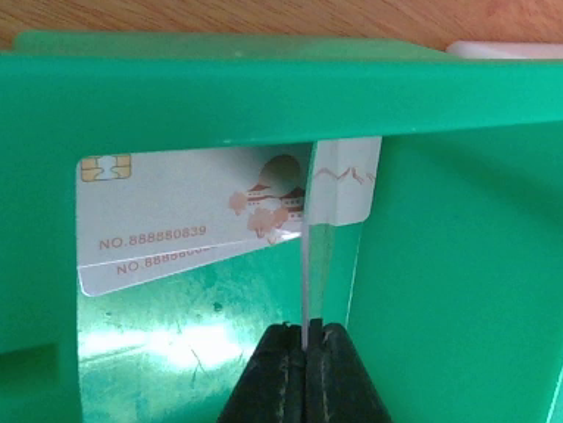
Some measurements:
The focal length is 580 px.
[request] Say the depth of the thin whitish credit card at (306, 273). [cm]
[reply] 17.8
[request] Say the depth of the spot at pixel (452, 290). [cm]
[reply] 15.7
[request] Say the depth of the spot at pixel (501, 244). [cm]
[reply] 13.9
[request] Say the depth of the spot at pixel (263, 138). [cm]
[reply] 6.9
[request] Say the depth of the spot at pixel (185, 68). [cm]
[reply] 6.1
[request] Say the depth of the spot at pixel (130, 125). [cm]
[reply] 6.1
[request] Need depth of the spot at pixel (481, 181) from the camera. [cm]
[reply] 14.1
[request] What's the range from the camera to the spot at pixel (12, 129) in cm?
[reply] 5.5
